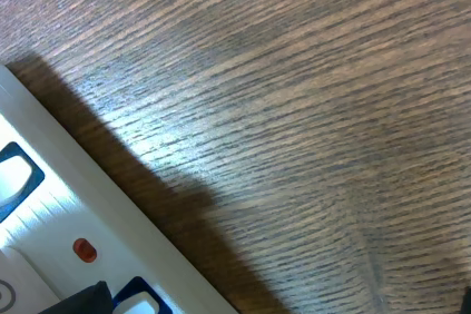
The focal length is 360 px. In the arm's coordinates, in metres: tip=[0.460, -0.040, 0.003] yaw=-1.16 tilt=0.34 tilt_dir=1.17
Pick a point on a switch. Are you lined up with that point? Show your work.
Switch: pixel (4, 182)
Spot straight below the gripper: (297, 278)
Offset right in the picture ≈ -0.084 m
Offset up in the picture ≈ 0.029 m
Picture right, in the arm's axes = (cos(yaw), sin(yaw)) = (cos(-1.16), sin(-1.16)) = (0.399, -0.917)
Picture up, in the arm's axes = (-sin(yaw), cos(yaw)) = (0.917, 0.399)
Move = offset right · picture right + offset up · picture up = -0.084 · (0.399, -0.917) + 0.029 · (0.917, 0.399) = (-0.007, 0.089) m
Goal = tip + move = (0.460, -0.040) + (-0.007, 0.089) = (0.453, 0.049) m
Length of the move = √((-0.007)² + 0.089²) = 0.089 m
Lined up (within 0.02 m)? 0.089 ≥ 0.02, so no
